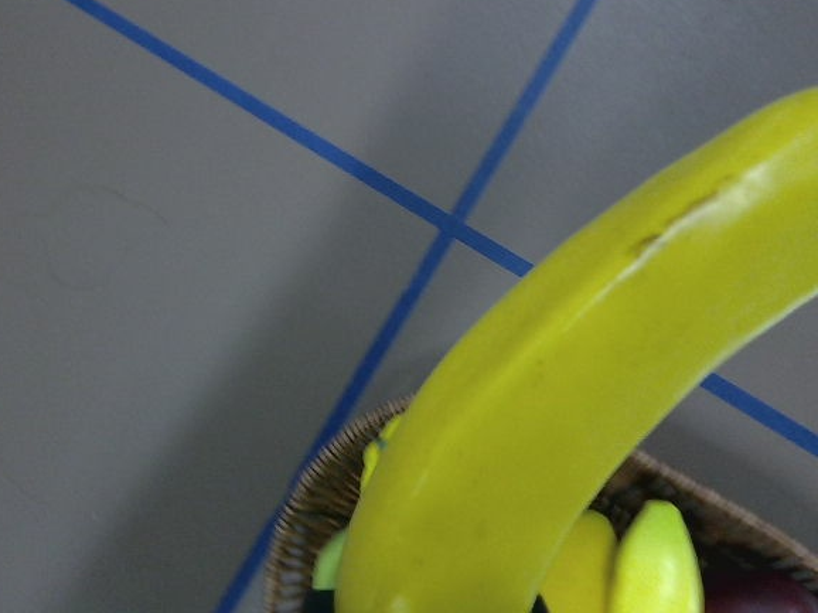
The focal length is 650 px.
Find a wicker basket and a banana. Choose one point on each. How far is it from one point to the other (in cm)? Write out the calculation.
Wicker basket: pixel (730, 535), depth ≈ 30.9 cm
Banana: pixel (545, 394), depth ≈ 9.9 cm
Gap in the image plane ≈ 18.2 cm
Depth gap = 30.9 − 9.9 = 21.0 cm
Straight-line distance = √(gap in the image plane² + depth gap²) = √(18.2² + 21.0²) = 27.8 cm
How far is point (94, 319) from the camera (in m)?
0.411
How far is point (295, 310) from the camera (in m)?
0.392
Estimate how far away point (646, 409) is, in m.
0.100
